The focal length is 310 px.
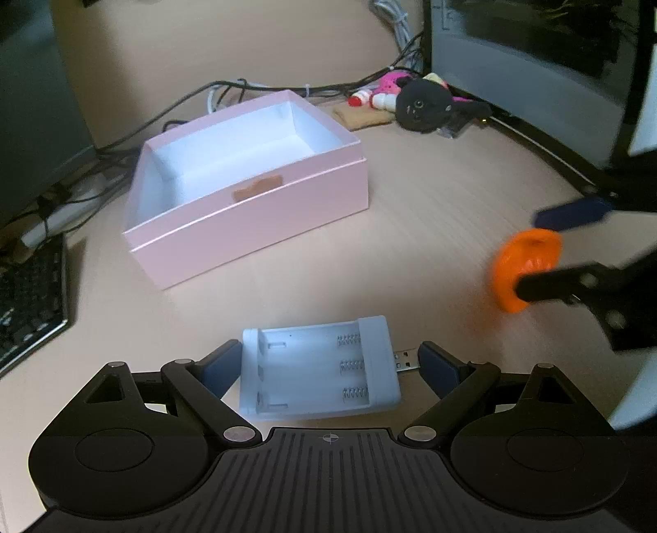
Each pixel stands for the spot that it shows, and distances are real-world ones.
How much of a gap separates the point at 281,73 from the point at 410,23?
0.25m

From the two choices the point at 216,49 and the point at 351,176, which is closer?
the point at 351,176

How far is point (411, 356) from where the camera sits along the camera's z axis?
5.45 inches

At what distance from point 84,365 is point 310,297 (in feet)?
0.68

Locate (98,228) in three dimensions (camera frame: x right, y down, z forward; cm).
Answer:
(-30.0, -5.3, 31.7)

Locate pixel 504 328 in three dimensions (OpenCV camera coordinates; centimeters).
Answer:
(11.9, 4.0, 18.0)

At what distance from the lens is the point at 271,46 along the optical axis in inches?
14.62

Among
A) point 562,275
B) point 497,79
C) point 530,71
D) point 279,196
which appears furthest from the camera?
point 497,79

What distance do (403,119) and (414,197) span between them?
0.475ft

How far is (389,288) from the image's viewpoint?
213 millimetres

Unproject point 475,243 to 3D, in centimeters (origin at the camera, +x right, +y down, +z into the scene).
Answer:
(12.1, -2.2, 23.1)

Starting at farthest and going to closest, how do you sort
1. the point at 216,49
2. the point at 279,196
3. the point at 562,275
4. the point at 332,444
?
1. the point at 216,49
2. the point at 279,196
3. the point at 562,275
4. the point at 332,444

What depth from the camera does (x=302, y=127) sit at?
33.7cm

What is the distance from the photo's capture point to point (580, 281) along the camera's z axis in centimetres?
10.0

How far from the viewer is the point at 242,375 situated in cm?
13.1

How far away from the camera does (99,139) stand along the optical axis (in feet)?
1.14

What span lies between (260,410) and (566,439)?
0.382ft

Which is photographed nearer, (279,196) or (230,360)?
(230,360)

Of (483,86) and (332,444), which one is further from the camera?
(483,86)

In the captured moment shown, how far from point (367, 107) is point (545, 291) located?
375 mm

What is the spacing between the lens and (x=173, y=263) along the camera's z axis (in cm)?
22.0

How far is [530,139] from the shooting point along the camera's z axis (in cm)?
30.1

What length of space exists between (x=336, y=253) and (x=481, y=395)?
0.18 metres
